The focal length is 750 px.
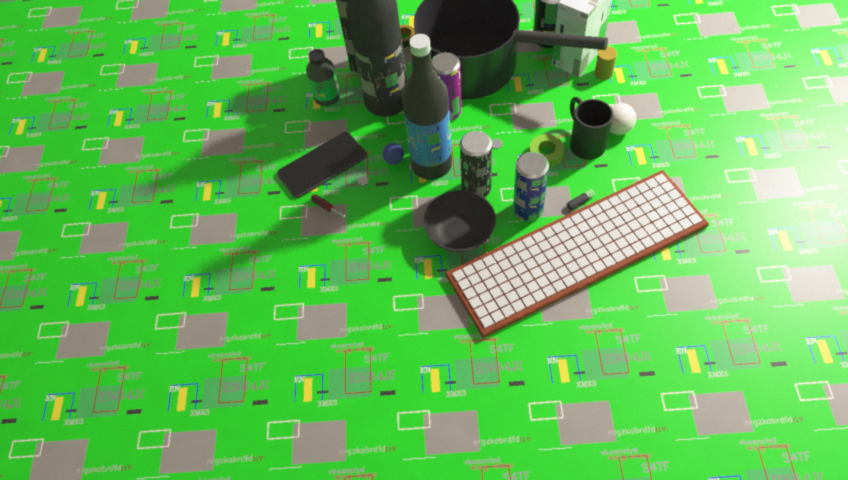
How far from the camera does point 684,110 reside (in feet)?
4.591

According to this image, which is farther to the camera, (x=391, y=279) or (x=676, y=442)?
(x=391, y=279)

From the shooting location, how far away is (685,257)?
4.060ft

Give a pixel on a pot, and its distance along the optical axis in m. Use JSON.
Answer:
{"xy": [484, 35], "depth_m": 1.532}

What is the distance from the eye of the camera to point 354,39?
4.243 feet

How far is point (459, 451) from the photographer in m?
1.096

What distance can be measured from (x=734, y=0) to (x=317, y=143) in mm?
908

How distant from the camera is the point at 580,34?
137.3 centimetres

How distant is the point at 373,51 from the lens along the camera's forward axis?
1295 mm

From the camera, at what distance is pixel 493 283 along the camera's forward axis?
3.994 ft

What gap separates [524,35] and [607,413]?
0.689m

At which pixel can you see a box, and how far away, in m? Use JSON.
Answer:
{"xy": [579, 24], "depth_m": 1.356}

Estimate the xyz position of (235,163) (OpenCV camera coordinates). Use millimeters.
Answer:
(-355, -144, 1406)

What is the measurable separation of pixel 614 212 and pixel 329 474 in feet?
2.073

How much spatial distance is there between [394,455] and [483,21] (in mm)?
887

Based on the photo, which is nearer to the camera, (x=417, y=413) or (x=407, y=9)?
(x=417, y=413)

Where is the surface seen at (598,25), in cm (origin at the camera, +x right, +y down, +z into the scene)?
(32.9, -40.4, 140.6)

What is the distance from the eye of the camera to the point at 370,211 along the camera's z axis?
4.358ft
